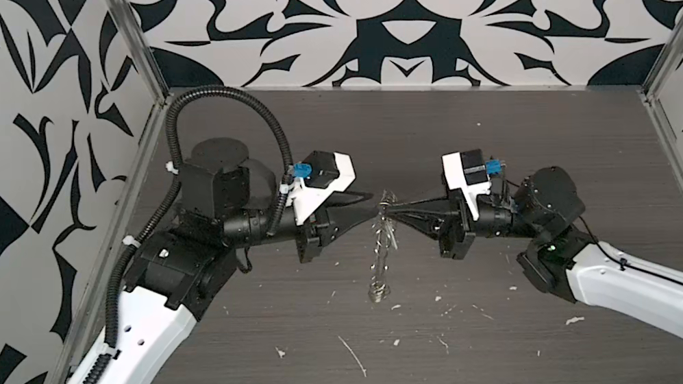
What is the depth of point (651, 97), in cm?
127.1
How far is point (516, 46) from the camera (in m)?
1.18
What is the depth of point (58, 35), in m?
0.90
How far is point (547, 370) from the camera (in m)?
0.85
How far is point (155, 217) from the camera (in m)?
0.54
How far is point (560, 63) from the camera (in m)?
1.24
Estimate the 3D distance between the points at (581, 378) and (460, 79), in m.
0.69
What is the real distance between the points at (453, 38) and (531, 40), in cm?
18.1
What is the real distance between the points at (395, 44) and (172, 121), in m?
0.77
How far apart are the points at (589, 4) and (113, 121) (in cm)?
103.5
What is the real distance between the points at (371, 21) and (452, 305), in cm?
60.7
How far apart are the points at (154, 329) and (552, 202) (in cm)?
42.4
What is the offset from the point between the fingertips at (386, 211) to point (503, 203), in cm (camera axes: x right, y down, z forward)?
14.3, -1.2, -1.4
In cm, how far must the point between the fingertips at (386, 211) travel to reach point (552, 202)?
19.8
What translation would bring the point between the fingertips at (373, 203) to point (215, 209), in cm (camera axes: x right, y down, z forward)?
-15.4, -0.9, -12.8
